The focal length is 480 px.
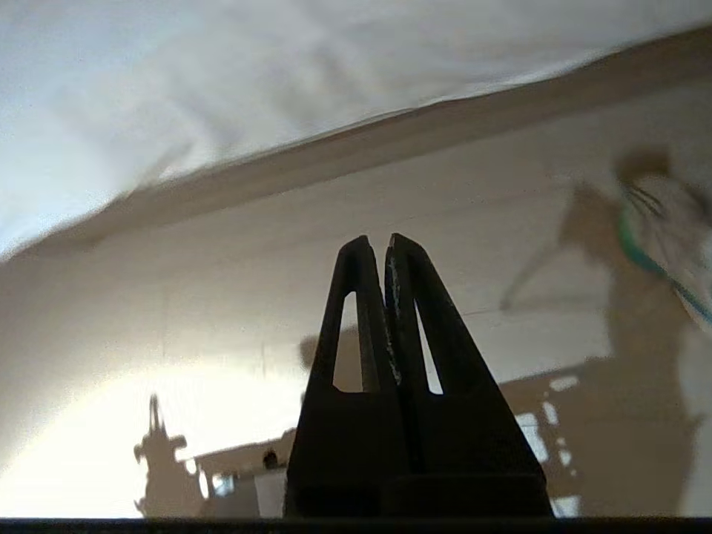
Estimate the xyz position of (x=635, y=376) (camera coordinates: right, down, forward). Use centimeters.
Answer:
(43.5, 17.1, 75.0)

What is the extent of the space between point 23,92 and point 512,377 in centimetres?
80.8

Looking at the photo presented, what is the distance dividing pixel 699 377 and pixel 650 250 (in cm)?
20.2

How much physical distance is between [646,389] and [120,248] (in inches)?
44.90

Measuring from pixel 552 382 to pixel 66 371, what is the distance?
44.03 inches

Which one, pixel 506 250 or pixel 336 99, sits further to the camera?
pixel 506 250

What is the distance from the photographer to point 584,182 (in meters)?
0.812

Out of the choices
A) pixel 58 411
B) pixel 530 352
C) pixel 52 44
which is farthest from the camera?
pixel 58 411

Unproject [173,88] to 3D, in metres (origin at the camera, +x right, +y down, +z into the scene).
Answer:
(-0.201, -0.195, 0.521)

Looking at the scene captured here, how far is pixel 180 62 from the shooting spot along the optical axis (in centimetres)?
49.4

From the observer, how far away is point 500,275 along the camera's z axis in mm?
836

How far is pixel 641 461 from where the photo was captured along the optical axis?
2.415 ft

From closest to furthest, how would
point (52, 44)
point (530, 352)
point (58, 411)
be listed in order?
point (52, 44) → point (530, 352) → point (58, 411)

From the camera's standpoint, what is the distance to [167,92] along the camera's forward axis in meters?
0.525

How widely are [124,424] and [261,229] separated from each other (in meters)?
0.552

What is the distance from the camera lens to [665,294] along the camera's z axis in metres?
0.753

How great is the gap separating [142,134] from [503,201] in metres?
0.591

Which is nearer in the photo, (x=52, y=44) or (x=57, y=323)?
(x=52, y=44)

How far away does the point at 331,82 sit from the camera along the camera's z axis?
1.720ft

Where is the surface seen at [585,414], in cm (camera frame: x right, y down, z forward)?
(36.8, 23.8, 77.2)

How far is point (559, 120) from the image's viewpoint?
0.841 metres

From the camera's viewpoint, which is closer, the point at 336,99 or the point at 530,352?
the point at 336,99

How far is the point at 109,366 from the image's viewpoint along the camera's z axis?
3.697ft
